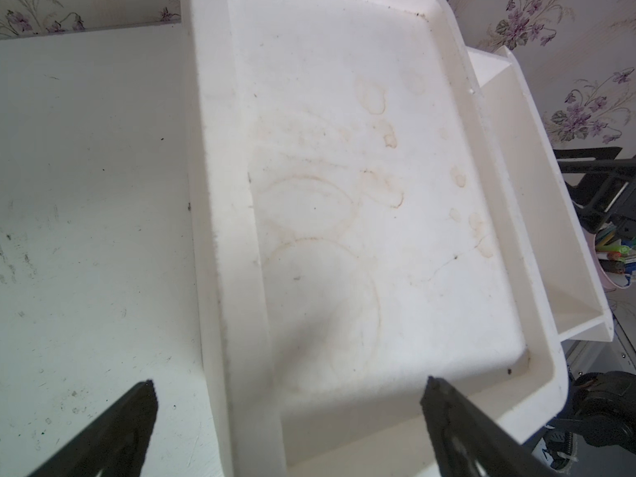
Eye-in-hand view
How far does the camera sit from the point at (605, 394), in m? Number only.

0.411

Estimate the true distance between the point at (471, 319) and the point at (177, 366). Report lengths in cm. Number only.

29.6

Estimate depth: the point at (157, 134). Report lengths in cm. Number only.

35.1

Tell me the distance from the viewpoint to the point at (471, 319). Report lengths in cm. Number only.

16.0

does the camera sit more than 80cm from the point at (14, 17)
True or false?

False.

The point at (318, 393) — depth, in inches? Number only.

4.6

